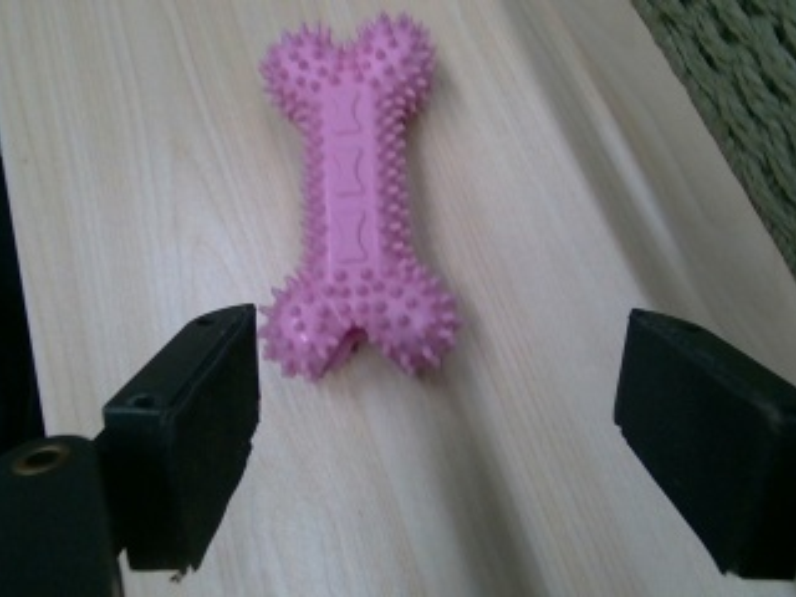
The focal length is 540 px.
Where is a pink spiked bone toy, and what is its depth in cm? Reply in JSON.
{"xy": [361, 292], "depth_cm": 15.1}
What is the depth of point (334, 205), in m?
0.160
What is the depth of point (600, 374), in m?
0.165
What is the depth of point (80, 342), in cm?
18.9
